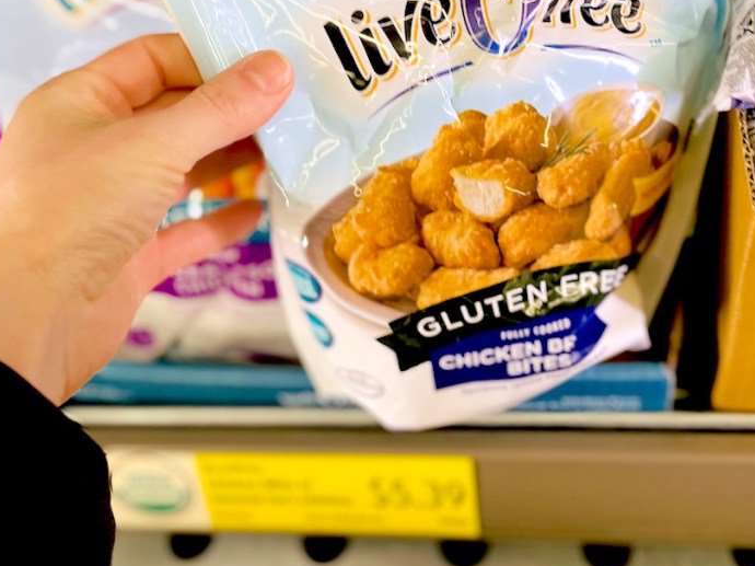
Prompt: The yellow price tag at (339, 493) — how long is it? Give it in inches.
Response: About 5.2 inches

